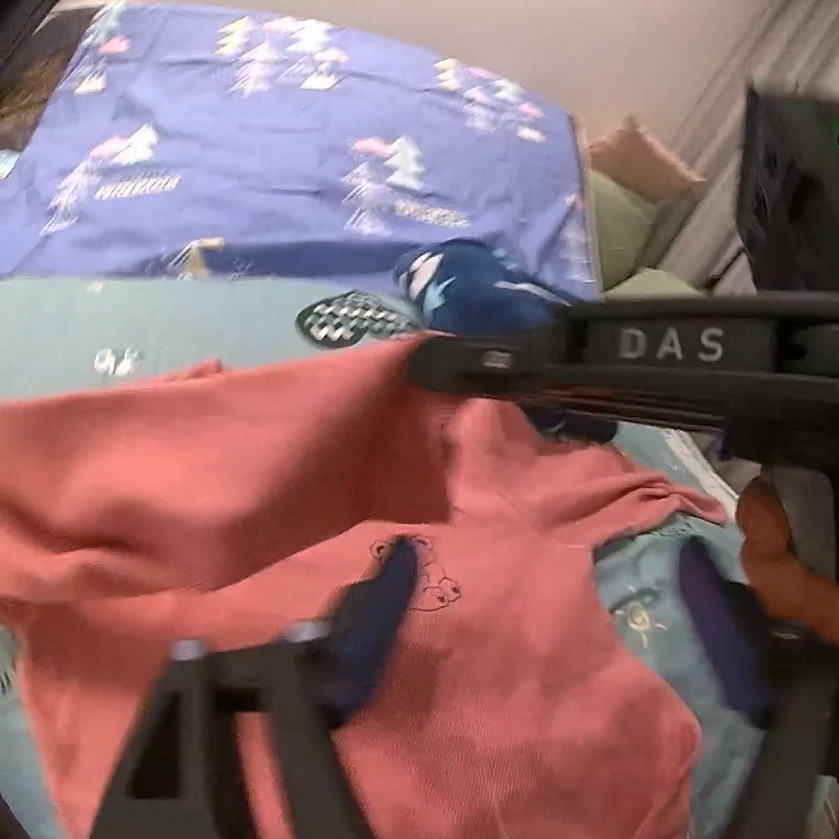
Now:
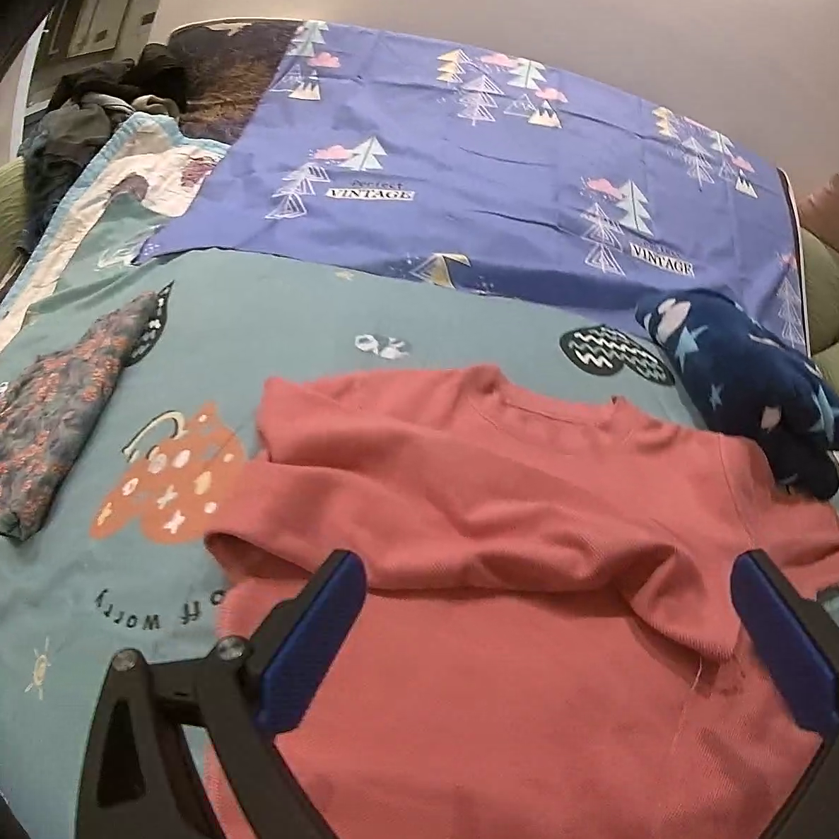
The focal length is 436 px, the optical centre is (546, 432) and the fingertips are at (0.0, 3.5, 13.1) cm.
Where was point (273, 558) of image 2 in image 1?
[49, 608]
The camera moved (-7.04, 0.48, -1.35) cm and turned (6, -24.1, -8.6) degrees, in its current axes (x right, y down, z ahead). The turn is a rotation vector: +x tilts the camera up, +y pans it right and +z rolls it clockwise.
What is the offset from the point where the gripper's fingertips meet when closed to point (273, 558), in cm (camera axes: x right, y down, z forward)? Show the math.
In image 1: (49, 608)
Lens distortion: too large to triangulate
Depth by eye ≈ 18.2 cm
Right of the camera ≈ -13.7 cm
Down from the camera ≈ 6.3 cm
From the fingertips = (right, down, depth) − fingertips = (-13.7, 6.3, 18.2) − (0.0, 3.5, 13.1) = (-13.7, 2.8, 5.1) cm
Between the fingers? no
